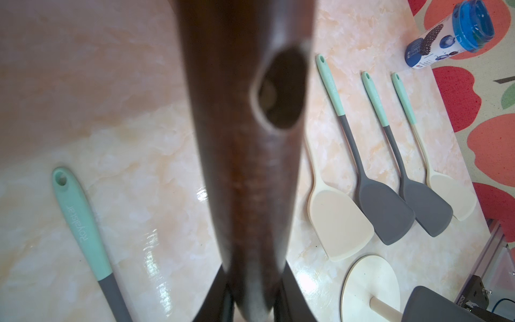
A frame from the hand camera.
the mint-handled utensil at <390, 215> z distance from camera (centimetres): 30.4
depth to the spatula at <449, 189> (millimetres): 393
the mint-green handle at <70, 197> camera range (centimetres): 17.1
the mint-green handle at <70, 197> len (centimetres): 10.9
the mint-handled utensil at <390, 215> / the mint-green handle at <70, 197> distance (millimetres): 430
